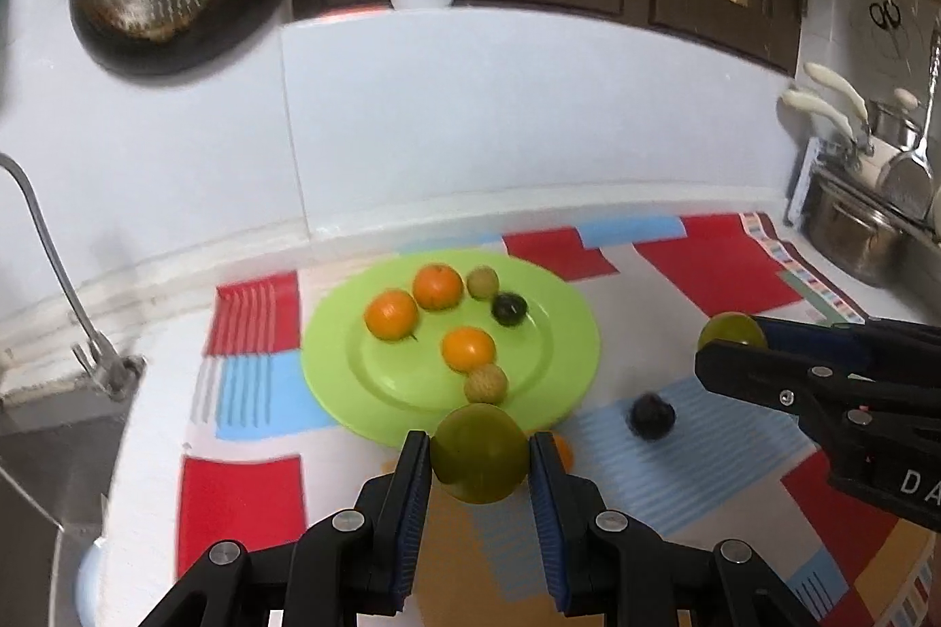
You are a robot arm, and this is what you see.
**Question:** Imagine arms parked at each side of the frame. Which arm, left or right, would need to stretch more to reach the dark fruit near column 652, row 417?
(A) right (B) left
**Answer:** (B)

**Question:** Would an on-camera flash light the green fruit near column 477, row 447 less strongly than the orange near column 467, row 346?
(A) no (B) yes
**Answer:** (A)

**Question:** If the green fruit near column 477, row 447 gets picked up only if it is not closer to the camera than the dark fruit near column 652, row 417, does the green fruit near column 477, row 447 get picked up?
(A) no (B) yes
**Answer:** (A)

**Question:** If the green fruit near column 477, row 447 were mistakenly moved to exactly where the dark fruit near column 652, row 417 is, would it shift to the left or right?
(A) left (B) right
**Answer:** (B)

